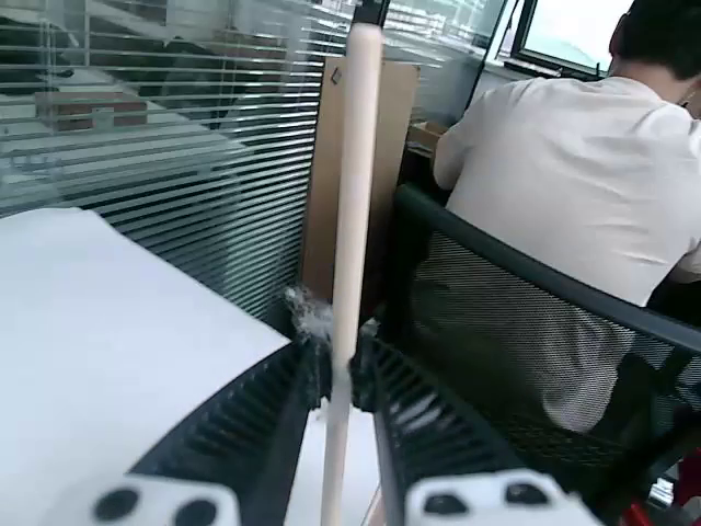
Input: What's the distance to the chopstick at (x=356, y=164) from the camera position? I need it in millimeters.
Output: 112mm
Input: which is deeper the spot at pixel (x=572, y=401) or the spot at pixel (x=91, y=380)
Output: the spot at pixel (x=572, y=401)
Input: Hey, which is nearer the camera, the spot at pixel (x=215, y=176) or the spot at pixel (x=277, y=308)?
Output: the spot at pixel (x=215, y=176)
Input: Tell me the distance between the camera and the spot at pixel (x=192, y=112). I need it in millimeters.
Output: 838mm
